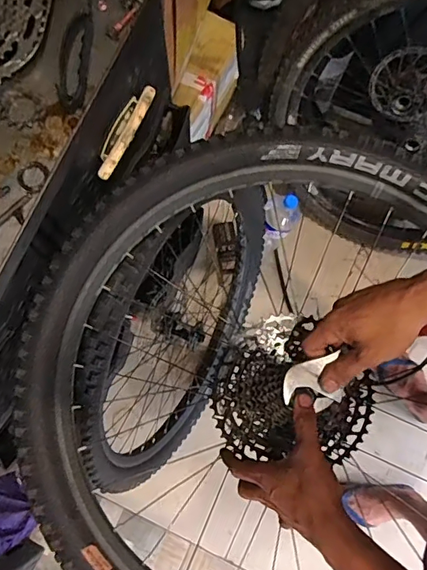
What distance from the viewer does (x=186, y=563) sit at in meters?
1.142

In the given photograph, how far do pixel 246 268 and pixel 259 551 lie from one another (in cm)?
73.8

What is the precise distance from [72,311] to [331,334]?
12.54 inches

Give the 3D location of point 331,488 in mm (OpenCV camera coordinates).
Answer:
(114, 198, 445)

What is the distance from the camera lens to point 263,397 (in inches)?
21.44

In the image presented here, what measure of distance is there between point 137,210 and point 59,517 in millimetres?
394

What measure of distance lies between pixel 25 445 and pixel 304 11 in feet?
3.384

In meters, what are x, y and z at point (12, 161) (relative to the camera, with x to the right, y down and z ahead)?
(-0.215, -0.131, 0.490)

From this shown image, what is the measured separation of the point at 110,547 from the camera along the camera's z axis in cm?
53.8

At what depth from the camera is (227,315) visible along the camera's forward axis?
3.988 feet

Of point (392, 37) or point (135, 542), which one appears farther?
point (135, 542)

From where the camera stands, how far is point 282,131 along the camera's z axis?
629mm

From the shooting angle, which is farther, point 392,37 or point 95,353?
point 392,37

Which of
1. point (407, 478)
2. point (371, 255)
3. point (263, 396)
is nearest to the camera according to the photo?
point (263, 396)

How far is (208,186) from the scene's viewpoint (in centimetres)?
61.8

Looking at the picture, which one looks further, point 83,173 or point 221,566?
point 221,566

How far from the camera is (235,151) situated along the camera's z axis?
2.026 ft

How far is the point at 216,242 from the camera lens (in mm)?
1291

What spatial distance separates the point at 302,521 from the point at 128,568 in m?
0.241

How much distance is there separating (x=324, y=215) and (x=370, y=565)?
3.490 feet

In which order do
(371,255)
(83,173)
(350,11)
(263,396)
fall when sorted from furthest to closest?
(371,255) > (350,11) > (83,173) > (263,396)

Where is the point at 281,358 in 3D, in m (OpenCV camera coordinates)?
(0.082, 0.090, 0.562)

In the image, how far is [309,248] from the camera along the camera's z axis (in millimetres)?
1354
